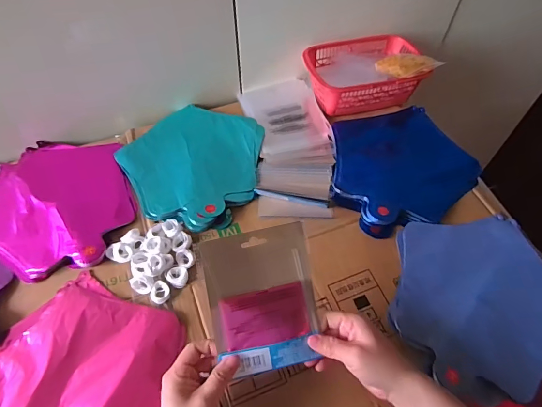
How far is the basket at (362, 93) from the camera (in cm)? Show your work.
Opposite edges: (314, 95), (430, 73)
Actual size ≈ 22.3 cm
Size in the image = √((430 - 314)² + (95 - 73)²) = 118 px
Focal length ≈ 370 px
Distance from the camera = focal length × actual size / size in the image = 370 × 22.3 / 118 = 69.9 cm
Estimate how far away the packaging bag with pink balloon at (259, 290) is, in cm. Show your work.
Opposite edges: (250, 231), (273, 369)
Actual size ≈ 15.0 cm
Size in the image = √((273 - 250)² + (369 - 231)²) = 140 px
Distance from the camera = focal length × actual size / size in the image = 370 × 15.0 / 140 = 39.6 cm
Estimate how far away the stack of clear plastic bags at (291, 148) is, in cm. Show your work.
Opposite edges: (285, 80), (312, 217)
Actual size ≈ 24.7 cm
Size in the image = √((312 - 285)² + (217 - 80)²) = 140 px
Distance from the camera = focal length × actual size / size in the image = 370 × 24.7 / 140 = 65.3 cm
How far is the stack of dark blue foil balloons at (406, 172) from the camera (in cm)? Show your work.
Opposite edges: (332, 171), (481, 171)
Actual size ≈ 24.7 cm
Size in the image = 481 - 332 = 149 px
Distance from the camera = focal length × actual size / size in the image = 370 × 24.7 / 149 = 61.3 cm
